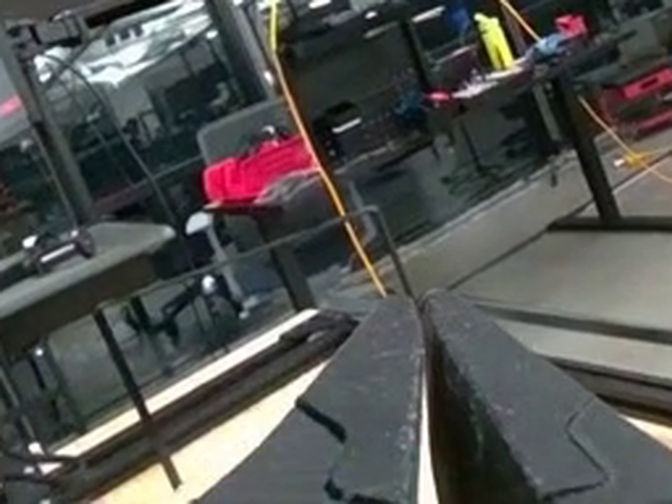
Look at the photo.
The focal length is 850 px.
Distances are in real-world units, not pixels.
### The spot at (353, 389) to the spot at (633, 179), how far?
4.15 m

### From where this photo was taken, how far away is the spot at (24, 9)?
3.36 m

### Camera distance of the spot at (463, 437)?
0.08 m

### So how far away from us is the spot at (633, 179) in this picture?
3.96 m

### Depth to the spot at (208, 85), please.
3.76 m

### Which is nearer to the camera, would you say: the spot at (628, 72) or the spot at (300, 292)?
the spot at (300, 292)

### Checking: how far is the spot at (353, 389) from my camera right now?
0.08 m

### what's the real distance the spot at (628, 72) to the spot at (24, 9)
3.25 m

